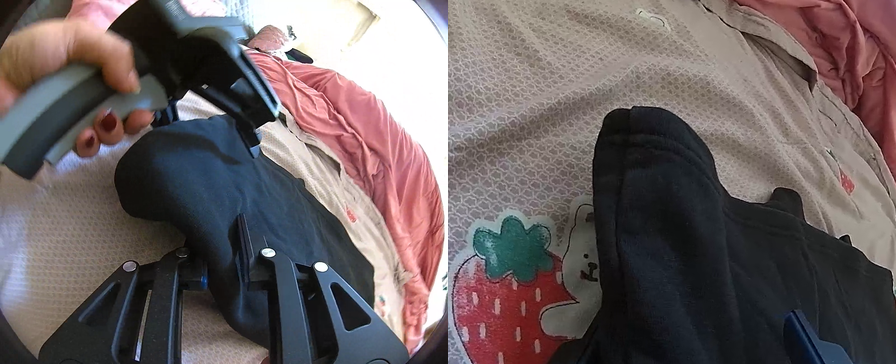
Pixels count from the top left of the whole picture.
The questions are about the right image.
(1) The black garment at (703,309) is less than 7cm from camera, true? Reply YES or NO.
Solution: NO
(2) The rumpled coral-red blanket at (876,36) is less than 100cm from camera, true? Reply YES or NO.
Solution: YES
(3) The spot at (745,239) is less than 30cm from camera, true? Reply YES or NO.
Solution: YES
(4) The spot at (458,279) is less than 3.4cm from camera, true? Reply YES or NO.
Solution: NO
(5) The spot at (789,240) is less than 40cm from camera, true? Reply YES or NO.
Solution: YES
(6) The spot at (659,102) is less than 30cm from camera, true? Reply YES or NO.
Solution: YES
